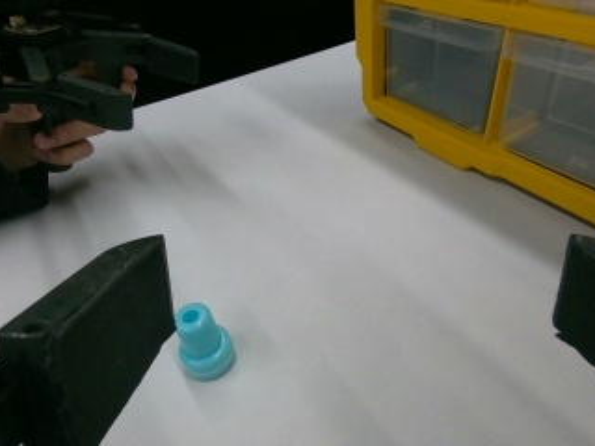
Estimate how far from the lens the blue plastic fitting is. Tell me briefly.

Somewhere near 19.4 centimeters.

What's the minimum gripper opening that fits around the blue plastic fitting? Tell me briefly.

2.4 centimeters or so.

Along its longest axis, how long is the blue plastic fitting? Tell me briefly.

3.9 centimeters.

